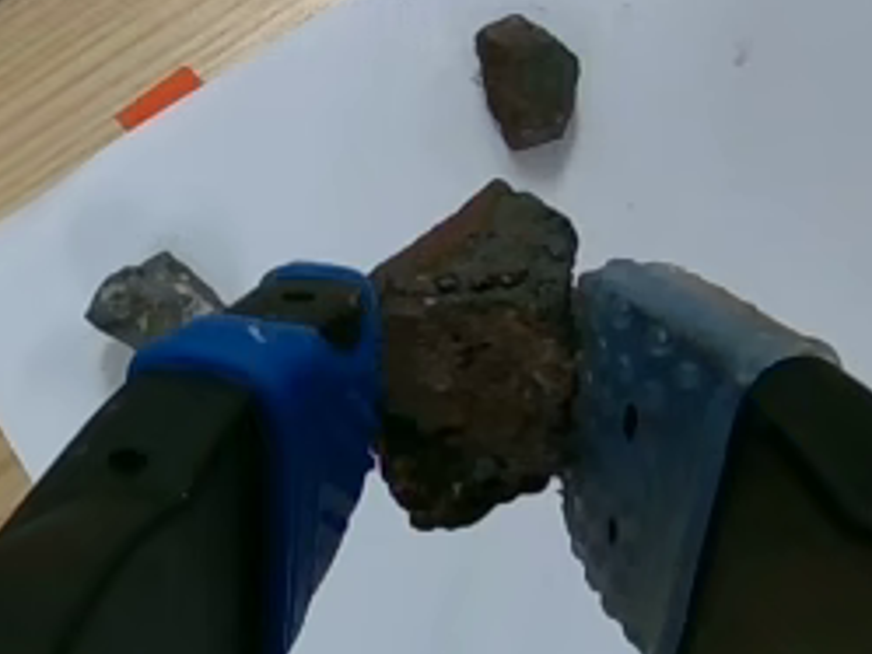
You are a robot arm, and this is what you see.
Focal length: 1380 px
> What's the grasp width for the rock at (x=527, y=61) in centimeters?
2.0 cm
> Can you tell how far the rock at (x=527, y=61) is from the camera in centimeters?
27.9 cm
